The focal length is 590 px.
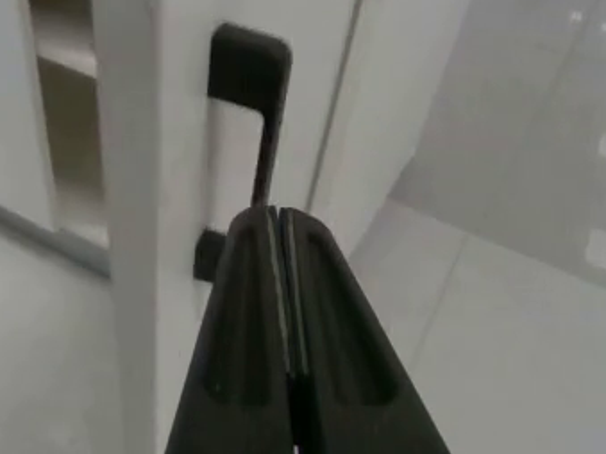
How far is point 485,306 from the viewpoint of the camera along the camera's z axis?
1.118 metres

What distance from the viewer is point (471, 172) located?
1.084m

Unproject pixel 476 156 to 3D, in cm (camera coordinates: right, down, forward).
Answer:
(29.7, -12.2, 106.5)

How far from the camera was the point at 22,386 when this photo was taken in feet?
2.677

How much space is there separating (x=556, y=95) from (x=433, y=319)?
415 mm

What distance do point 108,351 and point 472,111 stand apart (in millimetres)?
715

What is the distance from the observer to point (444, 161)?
43.11 inches

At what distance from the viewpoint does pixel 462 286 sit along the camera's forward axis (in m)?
1.151

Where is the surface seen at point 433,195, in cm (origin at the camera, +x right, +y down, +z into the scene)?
(24.1, -5.7, 114.3)

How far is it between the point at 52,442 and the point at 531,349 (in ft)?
2.608

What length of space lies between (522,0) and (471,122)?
207mm

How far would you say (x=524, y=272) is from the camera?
3.974 ft

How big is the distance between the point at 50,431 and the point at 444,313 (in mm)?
690

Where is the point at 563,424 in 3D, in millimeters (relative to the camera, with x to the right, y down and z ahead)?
(399, 306, 945)

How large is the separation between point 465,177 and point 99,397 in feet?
2.391

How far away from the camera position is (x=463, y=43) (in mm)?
967

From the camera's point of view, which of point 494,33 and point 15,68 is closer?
point 15,68

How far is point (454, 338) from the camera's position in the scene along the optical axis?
1.041 metres

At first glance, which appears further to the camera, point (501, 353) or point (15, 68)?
point (501, 353)

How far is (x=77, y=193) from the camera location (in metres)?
0.887
